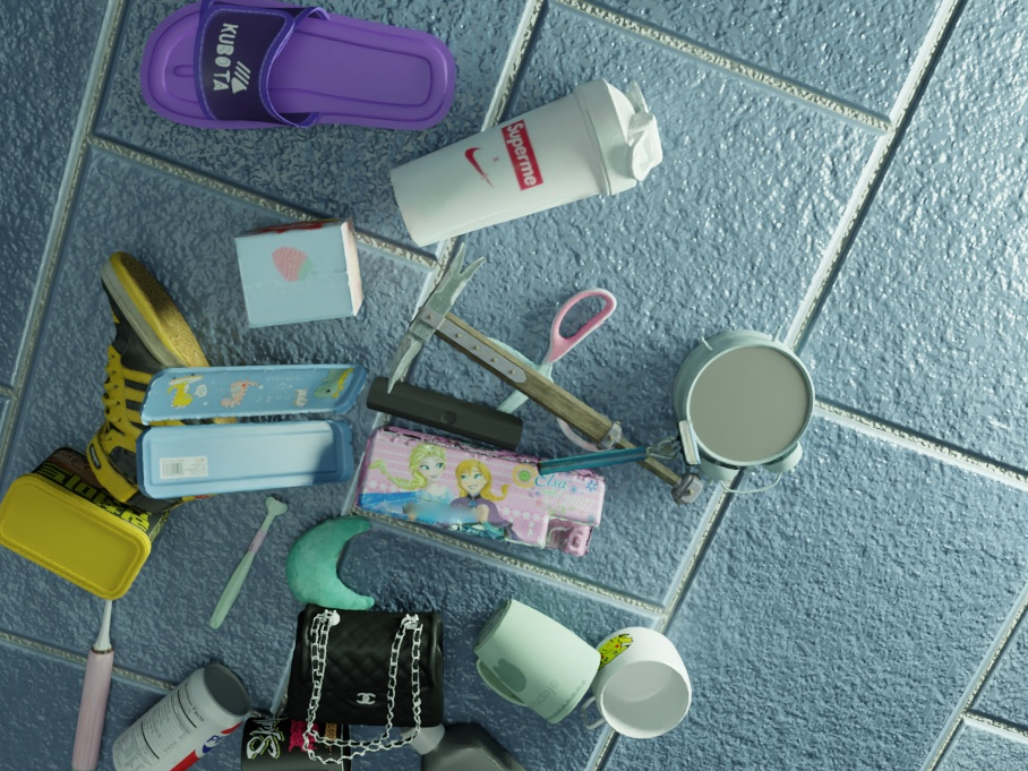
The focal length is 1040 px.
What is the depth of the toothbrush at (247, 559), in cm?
101.8
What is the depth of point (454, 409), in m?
0.964
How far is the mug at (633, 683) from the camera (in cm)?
102.8
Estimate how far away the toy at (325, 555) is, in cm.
101.3
